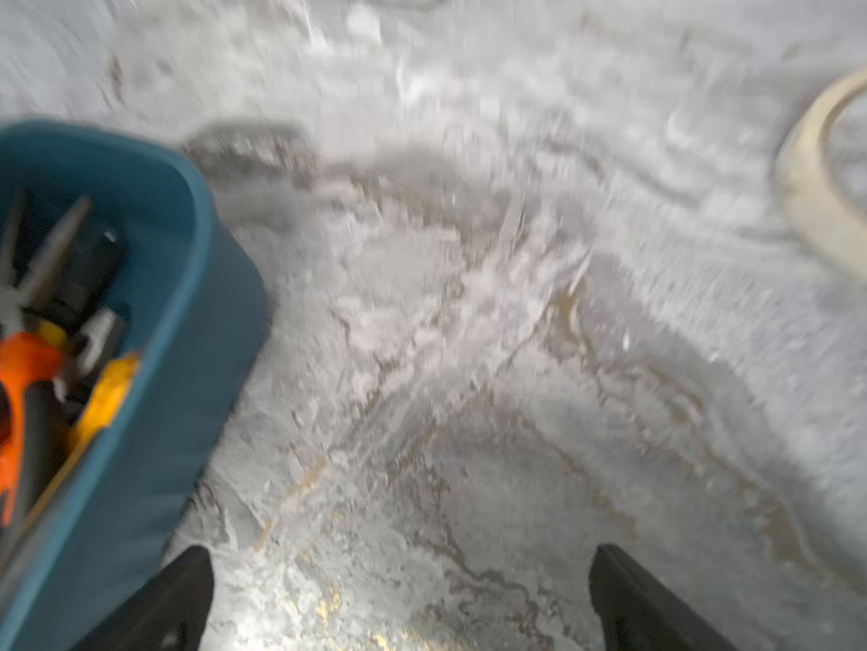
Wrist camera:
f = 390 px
1. Robot, how far forward along the gripper's pointing direction is the pliers at (2, 359) from your fingertips? Report lengths in centimeters. Reply in plain English.
In the gripper's forward direction, the gap from the tips to the pliers at (2, 359) measures 9.1 cm.
2. How much higher or lower than the tool line is the pliers at (2, 359), as seen by the wrist camera? Report lengths in centimeters. Reply in plain English.
The end-effector-frame vertical offset from the gripper line to the pliers at (2, 359) comes out to 0.4 cm up.
3. State the lateral offset of the pliers at (2, 359) with respect to the gripper tips. Report lengths in centimeters. Reply in plain English.
The lateral move that lines the hand up with the pliers at (2, 359) is 18.2 cm left.
